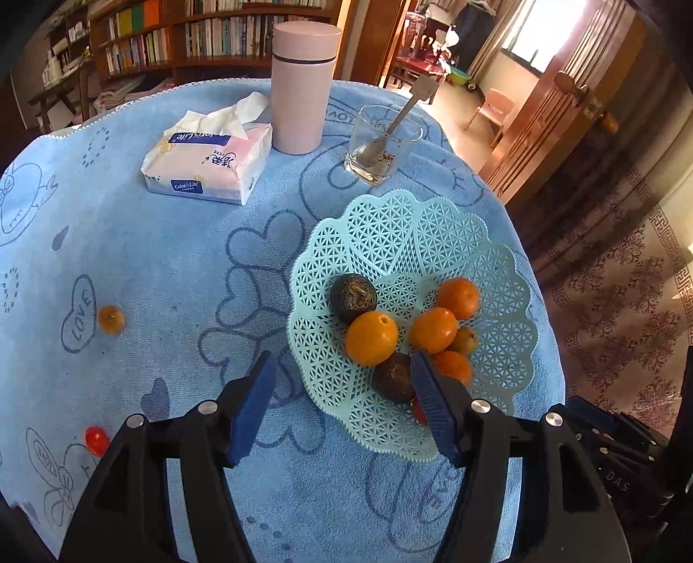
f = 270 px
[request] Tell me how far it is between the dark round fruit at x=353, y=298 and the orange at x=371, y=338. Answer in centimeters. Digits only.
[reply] 3.5
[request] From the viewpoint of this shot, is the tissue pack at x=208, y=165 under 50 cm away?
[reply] yes
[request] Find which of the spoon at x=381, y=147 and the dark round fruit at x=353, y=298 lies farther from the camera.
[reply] spoon
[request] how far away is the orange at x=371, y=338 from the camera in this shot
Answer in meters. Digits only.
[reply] 0.180
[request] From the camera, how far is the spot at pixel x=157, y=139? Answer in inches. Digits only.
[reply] 10.0
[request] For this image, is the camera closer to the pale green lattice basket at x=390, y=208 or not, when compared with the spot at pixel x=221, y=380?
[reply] no
